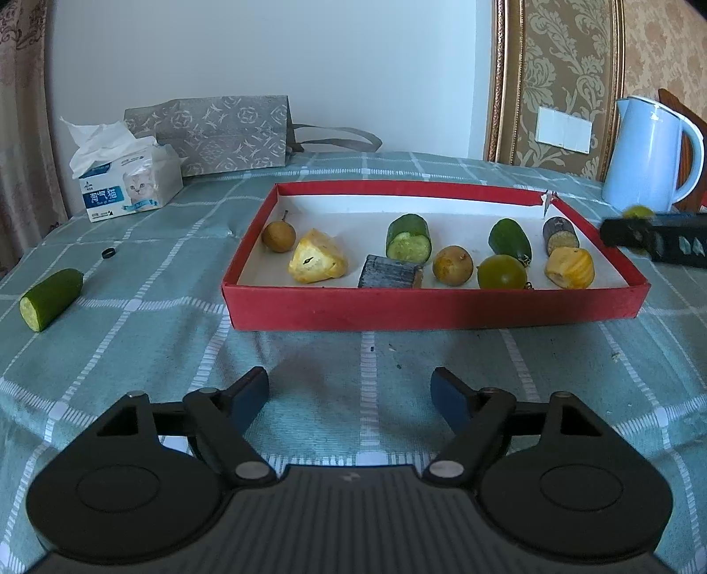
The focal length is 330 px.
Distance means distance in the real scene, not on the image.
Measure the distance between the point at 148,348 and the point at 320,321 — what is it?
0.367ft

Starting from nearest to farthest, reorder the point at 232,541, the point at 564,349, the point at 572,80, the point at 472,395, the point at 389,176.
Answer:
the point at 232,541 → the point at 472,395 → the point at 564,349 → the point at 389,176 → the point at 572,80

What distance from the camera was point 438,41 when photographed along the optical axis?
1.927ft

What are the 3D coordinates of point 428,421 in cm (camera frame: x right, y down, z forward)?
(3.6, 6.0, 14.5)

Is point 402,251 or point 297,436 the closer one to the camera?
point 297,436

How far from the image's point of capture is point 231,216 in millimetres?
334

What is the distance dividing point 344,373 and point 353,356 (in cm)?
1.4

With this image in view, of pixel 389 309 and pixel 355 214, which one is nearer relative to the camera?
pixel 389 309

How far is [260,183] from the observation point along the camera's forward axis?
431 mm

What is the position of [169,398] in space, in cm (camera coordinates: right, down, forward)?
(-9.5, 5.5, 14.9)

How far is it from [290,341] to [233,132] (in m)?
0.41

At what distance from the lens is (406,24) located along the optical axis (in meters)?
0.57

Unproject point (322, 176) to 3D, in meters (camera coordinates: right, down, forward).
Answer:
(-0.040, -0.167, 0.447)

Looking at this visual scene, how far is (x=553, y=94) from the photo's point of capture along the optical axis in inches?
22.17

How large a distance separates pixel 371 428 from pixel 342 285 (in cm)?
11.1

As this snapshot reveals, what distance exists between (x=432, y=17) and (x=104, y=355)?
0.86 metres

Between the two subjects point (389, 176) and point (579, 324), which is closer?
point (579, 324)

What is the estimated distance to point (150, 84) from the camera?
613 mm

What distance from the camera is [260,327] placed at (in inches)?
7.47

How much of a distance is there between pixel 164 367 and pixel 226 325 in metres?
0.05

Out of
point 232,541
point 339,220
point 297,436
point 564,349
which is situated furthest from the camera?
point 339,220

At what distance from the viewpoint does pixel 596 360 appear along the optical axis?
171 millimetres

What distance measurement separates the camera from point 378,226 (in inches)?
12.14
